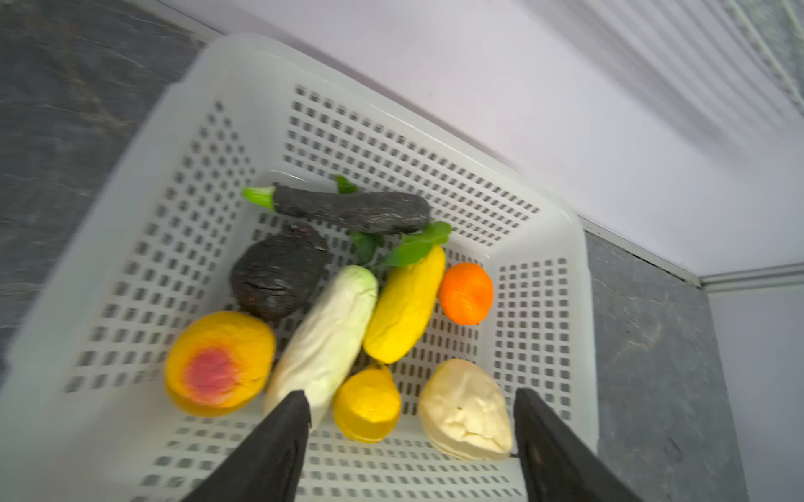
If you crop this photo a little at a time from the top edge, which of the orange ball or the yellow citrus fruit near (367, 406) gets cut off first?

the orange ball

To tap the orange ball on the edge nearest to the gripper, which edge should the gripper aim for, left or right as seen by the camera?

left

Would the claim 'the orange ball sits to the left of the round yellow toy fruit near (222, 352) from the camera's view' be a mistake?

yes

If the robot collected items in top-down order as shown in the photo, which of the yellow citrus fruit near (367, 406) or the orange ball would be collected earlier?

the orange ball

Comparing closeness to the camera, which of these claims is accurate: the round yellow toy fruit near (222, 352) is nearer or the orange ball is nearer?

the round yellow toy fruit is nearer

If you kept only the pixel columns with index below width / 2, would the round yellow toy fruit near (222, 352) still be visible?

yes

